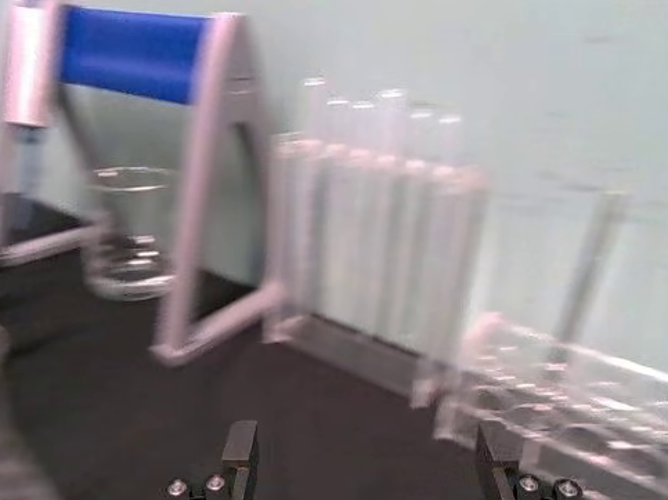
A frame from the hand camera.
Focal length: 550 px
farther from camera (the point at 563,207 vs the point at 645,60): the point at 563,207
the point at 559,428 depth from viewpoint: 397 mm
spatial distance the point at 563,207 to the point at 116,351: 376 mm
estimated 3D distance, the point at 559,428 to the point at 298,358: 216 mm
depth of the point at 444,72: 416 mm
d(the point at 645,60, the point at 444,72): 136 mm
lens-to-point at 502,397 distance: 428 mm
